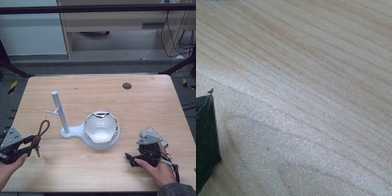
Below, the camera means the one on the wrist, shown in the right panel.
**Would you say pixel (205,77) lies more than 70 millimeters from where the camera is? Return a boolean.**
True

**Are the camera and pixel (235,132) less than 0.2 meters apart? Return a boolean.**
True

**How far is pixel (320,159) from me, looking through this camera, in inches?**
4 inches.

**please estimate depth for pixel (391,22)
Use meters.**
0.12 meters.

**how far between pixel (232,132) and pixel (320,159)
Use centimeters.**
3 centimeters.

